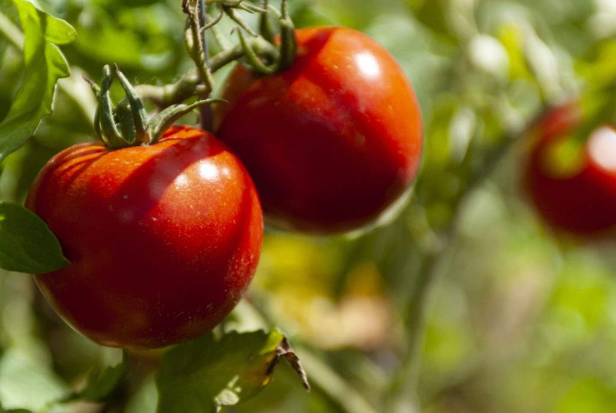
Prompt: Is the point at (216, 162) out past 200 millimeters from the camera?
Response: yes

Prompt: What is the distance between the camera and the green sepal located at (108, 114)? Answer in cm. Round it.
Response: 32

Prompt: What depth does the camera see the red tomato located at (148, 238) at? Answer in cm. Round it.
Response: 31

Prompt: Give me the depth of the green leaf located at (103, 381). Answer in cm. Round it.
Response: 38

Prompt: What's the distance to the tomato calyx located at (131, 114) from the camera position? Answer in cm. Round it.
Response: 33

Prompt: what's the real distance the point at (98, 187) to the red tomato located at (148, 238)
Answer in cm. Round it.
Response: 2

